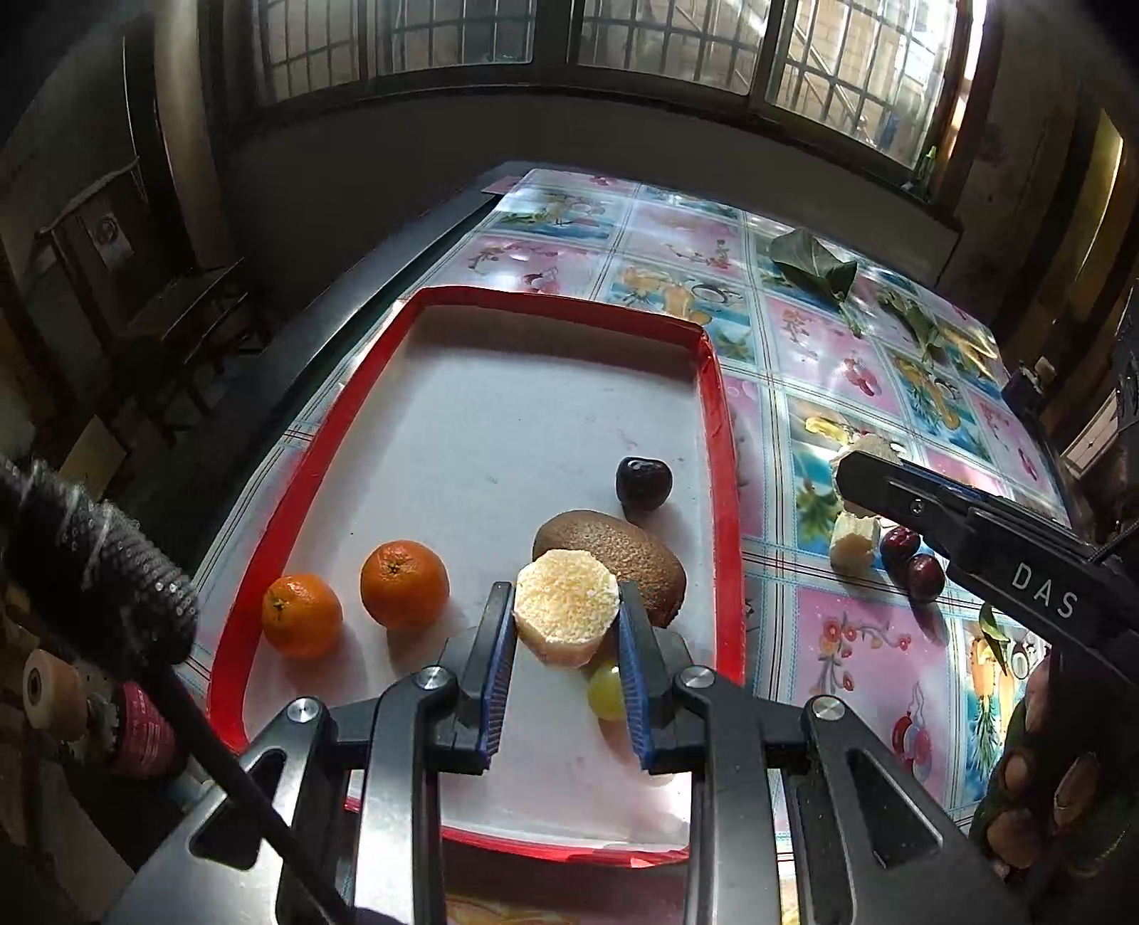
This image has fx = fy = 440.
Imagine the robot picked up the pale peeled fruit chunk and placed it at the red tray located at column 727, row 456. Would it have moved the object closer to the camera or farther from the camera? farther
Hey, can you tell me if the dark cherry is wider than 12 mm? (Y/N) Y
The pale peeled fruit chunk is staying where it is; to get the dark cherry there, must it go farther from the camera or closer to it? closer
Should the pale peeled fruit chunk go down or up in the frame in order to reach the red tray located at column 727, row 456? up
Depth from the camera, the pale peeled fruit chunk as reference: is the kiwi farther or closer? farther
